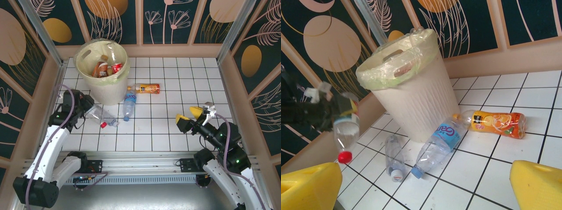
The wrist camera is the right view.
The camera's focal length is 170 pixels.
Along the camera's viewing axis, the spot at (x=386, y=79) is 432 mm out.
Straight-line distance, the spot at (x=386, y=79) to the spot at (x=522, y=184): 389 mm.
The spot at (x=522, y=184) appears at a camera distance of 82 mm.
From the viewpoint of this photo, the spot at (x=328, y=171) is 83 mm away.
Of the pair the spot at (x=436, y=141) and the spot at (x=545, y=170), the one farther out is the spot at (x=436, y=141).
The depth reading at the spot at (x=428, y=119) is 526 mm.
